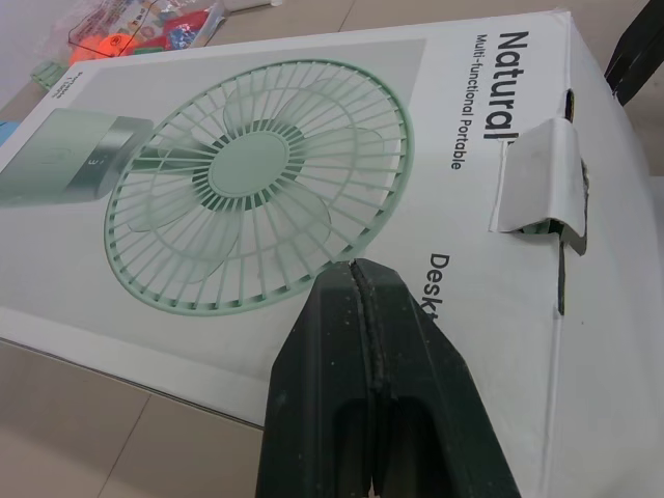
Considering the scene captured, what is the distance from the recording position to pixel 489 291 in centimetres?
9.4

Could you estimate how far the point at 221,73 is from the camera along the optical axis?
0.558 ft

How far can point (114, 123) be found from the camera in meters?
0.17

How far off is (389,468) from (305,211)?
74 mm

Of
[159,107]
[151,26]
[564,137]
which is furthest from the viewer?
[151,26]

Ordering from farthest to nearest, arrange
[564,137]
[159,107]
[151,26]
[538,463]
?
[151,26] > [159,107] > [564,137] > [538,463]

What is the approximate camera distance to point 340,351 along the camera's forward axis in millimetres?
66

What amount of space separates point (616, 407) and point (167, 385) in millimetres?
107

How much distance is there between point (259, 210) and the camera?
12.6cm

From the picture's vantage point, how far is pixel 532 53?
0.436 feet

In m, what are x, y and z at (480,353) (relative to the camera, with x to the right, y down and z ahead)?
(0.031, 0.022, 0.086)

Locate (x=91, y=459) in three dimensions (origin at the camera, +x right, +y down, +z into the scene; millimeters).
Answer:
(-114, 98, 189)

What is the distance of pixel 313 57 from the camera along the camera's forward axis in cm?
15.9

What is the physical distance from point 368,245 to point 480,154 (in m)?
0.04

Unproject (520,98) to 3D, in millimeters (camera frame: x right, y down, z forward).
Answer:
(56, -46, 124)

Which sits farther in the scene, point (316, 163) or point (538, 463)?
point (316, 163)

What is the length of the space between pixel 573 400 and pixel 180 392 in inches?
3.52

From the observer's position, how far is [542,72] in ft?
0.42

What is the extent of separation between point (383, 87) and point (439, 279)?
7.7 cm

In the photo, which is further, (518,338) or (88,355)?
(88,355)

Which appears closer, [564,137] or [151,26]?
[564,137]

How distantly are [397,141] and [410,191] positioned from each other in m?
0.02

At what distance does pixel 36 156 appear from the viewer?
17.4cm
